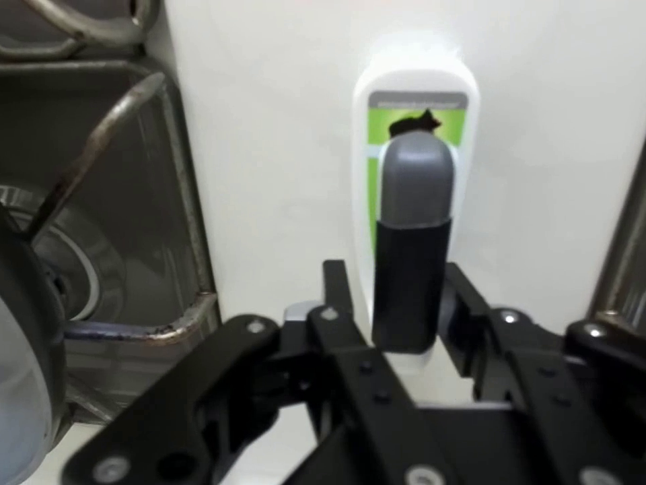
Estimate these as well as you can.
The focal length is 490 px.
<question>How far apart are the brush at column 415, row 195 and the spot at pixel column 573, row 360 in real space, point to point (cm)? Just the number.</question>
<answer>5.4</answer>
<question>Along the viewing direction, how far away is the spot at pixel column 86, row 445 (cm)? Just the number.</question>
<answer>8.2</answer>
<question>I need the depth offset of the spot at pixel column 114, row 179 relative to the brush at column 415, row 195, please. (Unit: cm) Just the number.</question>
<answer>9.7</answer>
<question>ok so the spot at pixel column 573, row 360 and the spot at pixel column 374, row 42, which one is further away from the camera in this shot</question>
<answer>spot at pixel column 374, row 42</answer>
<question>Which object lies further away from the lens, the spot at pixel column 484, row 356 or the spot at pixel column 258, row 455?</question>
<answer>spot at pixel column 258, row 455</answer>
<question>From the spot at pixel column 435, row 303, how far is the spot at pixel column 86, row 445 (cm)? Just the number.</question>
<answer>9.9</answer>
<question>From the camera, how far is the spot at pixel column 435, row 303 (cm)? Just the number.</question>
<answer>14.7</answer>
